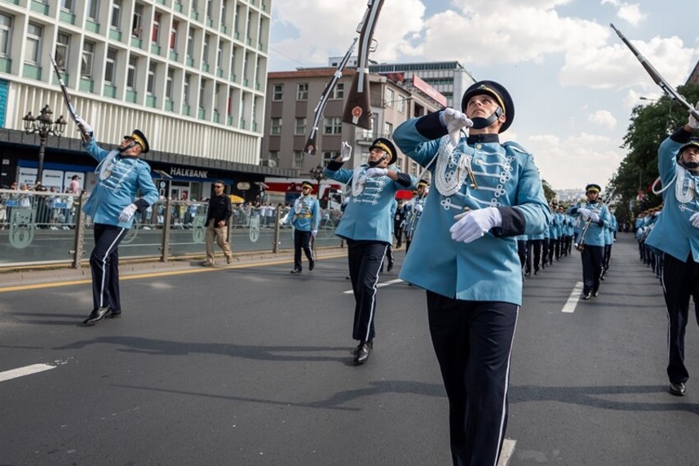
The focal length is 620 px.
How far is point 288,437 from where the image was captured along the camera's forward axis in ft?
11.9

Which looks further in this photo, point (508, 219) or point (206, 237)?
point (206, 237)

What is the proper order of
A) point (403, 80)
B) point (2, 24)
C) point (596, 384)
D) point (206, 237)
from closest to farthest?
point (596, 384) → point (206, 237) → point (2, 24) → point (403, 80)

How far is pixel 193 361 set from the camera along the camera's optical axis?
17.0 ft

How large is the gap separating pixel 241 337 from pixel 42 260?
19.0 feet

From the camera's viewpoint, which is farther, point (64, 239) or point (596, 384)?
point (64, 239)

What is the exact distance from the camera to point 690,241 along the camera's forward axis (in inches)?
198

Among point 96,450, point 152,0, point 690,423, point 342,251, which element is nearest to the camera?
point 96,450

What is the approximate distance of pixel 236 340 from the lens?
6.14 m

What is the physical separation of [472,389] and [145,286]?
26.2 ft

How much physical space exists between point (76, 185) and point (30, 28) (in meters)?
17.9

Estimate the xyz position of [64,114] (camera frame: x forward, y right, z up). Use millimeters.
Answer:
(32480, -15401, 6373)

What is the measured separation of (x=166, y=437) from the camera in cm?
350

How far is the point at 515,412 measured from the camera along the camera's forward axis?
14.4 ft

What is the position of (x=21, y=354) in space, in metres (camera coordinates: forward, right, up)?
(5.03, -2.69, -0.99)

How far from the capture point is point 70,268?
1082 cm

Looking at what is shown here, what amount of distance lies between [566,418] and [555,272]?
14.0 m

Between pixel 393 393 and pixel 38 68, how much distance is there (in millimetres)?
32278

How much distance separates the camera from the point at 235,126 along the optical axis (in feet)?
150

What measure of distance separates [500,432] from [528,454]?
3.43 ft

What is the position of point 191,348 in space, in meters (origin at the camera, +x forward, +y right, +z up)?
(5.65, -1.44, -1.05)

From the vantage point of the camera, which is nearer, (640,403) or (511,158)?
(511,158)

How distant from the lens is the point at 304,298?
9485mm
